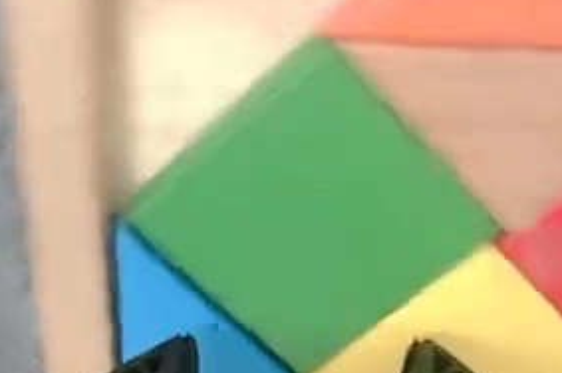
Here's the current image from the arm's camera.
If a cloth were dragged sideways across the view toward the right, which would be the final one it met, the green square or the light blue triangle? the green square
If you numbered the green square and the light blue triangle from right to left, which would get number 1: the light blue triangle or the green square? the green square
If objects in the photo were listed from top to bottom, which of the light blue triangle or the green square would come earlier? the green square
